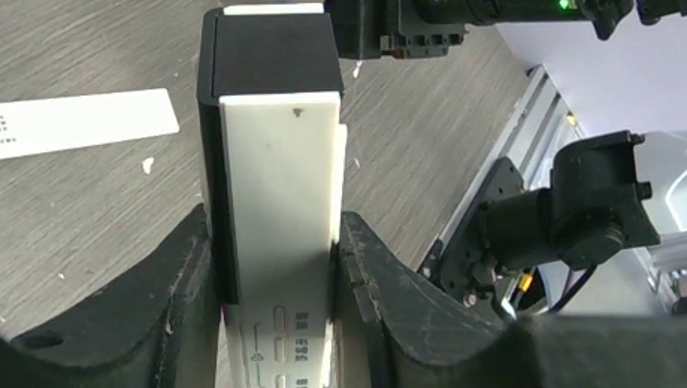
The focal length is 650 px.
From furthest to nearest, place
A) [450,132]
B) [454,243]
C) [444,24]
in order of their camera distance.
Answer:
[450,132]
[454,243]
[444,24]

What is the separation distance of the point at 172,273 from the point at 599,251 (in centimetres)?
46.3

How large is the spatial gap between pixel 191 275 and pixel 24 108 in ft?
0.87

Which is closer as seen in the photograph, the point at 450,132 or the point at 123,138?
the point at 123,138

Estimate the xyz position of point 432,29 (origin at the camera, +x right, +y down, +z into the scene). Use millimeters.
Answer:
(56, -107, 415)

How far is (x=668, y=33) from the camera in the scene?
2.392 feet

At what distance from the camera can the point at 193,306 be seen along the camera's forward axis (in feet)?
0.31

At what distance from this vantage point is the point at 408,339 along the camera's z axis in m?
0.07

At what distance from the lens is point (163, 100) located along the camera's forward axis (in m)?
0.38

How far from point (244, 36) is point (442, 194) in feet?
1.60

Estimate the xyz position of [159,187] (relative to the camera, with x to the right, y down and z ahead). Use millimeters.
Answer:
(-107, -4, 367)

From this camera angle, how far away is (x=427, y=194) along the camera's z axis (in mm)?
561

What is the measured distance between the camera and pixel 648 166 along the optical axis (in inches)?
19.13

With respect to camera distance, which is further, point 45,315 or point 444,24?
point 444,24

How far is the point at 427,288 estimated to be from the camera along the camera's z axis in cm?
9.7

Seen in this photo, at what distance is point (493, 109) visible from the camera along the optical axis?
2.281 feet

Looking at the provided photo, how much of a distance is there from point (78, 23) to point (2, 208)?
0.12 meters

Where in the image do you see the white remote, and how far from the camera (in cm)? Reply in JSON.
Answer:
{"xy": [286, 196], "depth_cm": 10.8}
